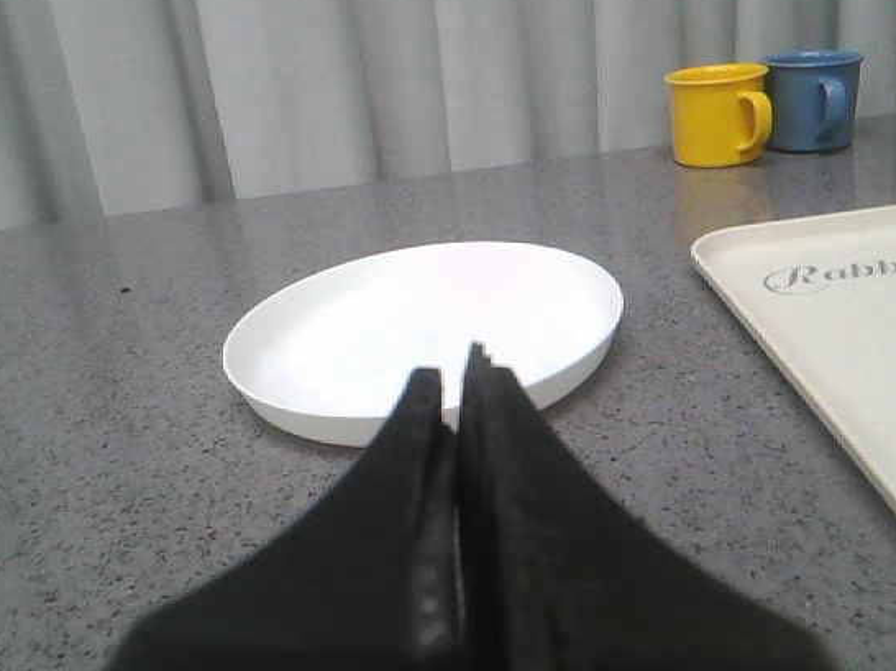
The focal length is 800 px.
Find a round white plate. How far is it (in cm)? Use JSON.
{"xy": [432, 327], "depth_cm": 41.0}
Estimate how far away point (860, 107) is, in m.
0.713
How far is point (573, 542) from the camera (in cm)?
7.2
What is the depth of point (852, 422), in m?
0.281
